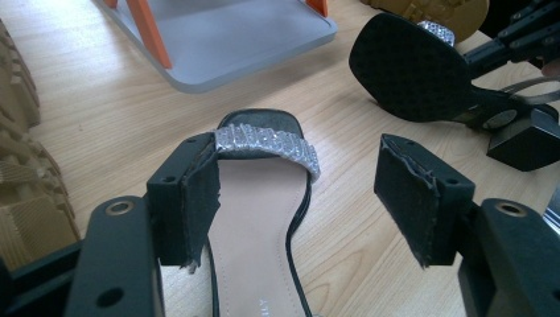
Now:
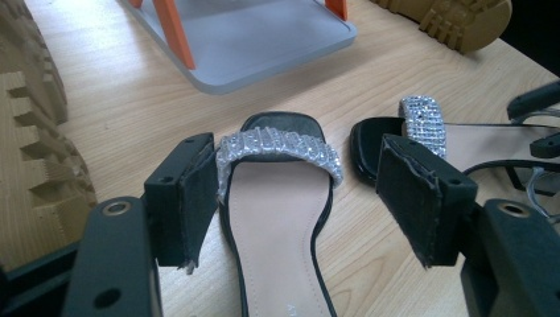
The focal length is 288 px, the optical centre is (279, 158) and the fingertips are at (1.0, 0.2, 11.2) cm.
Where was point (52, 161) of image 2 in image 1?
[10, 163]
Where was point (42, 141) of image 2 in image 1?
[0, 143]
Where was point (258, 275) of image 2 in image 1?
[230, 271]
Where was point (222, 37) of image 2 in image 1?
[200, 36]
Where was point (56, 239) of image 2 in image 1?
[10, 241]
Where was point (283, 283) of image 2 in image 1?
[256, 279]
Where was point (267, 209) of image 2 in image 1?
[243, 206]
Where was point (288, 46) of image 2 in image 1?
[268, 44]
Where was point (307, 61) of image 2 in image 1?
[287, 58]
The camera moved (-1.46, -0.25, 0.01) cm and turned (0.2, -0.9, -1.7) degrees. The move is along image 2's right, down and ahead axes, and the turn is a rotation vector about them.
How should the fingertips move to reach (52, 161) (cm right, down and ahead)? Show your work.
In image 1: (10, 163)
Lens distortion: small
With the camera's turn undone = (10, 163) rotated by (-0.2, 0.9, 1.7) degrees = (18, 156)
Disparity in x = 18 - 52 = -34 px
Pixels from centre = 18 - 279 = -261 px
Depth = (focal length · move right - pixels from centre · move ahead) / disparity = (288 · (-1.46) - (-261) · 0.01) / (-34) = (-420.48 - (-2.61)) / (-34) = -417.87 / (-34) = 12.3 cm
Right of the camera ≈ -9.9 cm
Down from the camera ≈ 0.1 cm
Offset = (right, down, depth) - fingertips = (-9.9, 0.1, 12.3) - (1.0, 0.2, 11.2) = (-10.9, -0.1, 1.1) cm
If I closed now, would that point be between the fingertips? no
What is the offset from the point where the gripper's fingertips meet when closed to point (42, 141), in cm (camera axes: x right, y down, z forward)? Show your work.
In image 1: (0, 143)
Lens distortion: small
With the camera's turn undone = (0, 143) rotated by (-0.2, 0.9, 1.7) degrees = (9, 136)
Disparity in x = 9 - 42 = -33 px
Pixels from centre = 9 - 279 = -270 px
Depth = (focal length · move right - pixels from centre · move ahead) / disparity = (288 · (-1.46) - (-270) · 0.01) / (-33) = (-420.48 - (-2.7)) / (-33) = -417.78 / (-33) = 12.7 cm
Right of the camera = (x - centre x) · depth / focal length = (42 - 279) · 12.7 / 288 = -10.5 cm
Down from the camera = (y - centre y) · depth / focal length = (141 - 158) · 12.7 / 288 = -0.7 cm
Offset = (right, down, depth) - fingertips = (-10.5, -0.7, 12.7) - (1.0, 0.2, 11.2) = (-11.5, -0.9, 1.5) cm
If I closed now, would that point be between the fingertips? no
